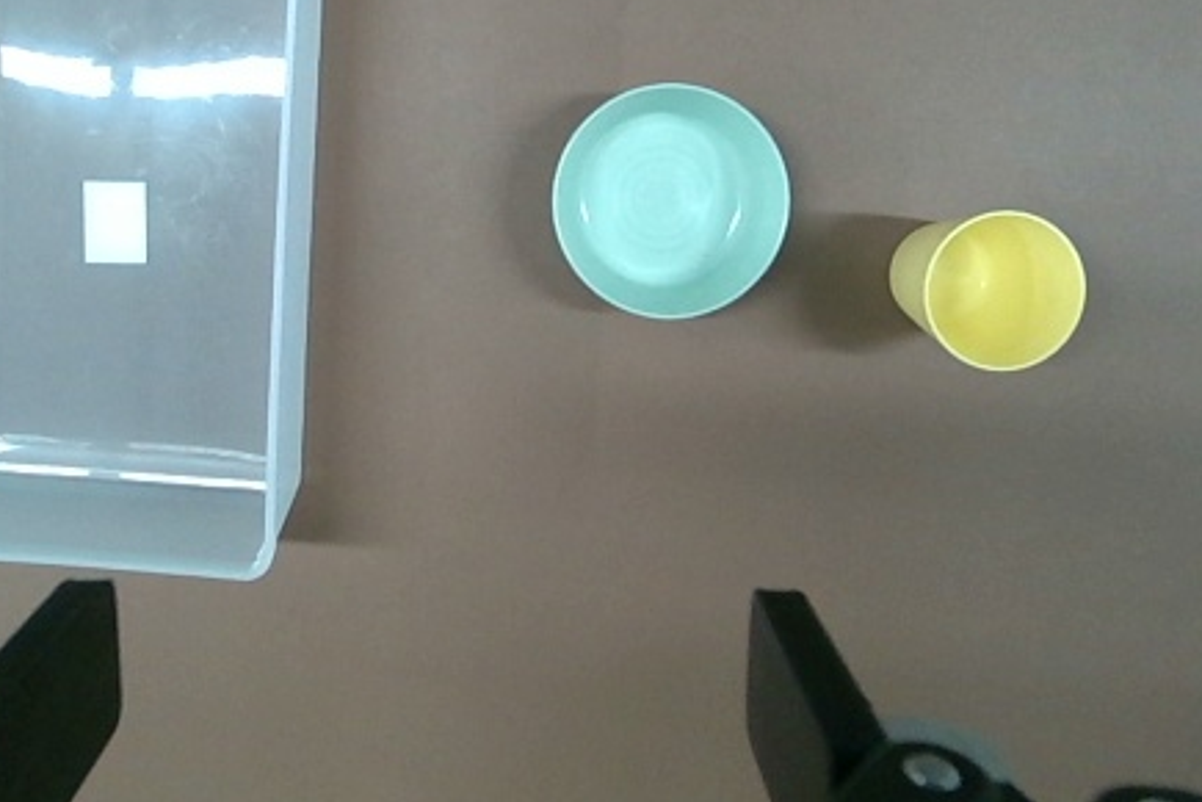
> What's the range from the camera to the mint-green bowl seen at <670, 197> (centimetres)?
58.7 centimetres.
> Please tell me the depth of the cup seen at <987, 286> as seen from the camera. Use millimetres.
570 millimetres.
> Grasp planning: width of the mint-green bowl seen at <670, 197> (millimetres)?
121 millimetres.
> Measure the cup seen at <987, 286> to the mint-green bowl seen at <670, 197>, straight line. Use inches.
6.9 inches.
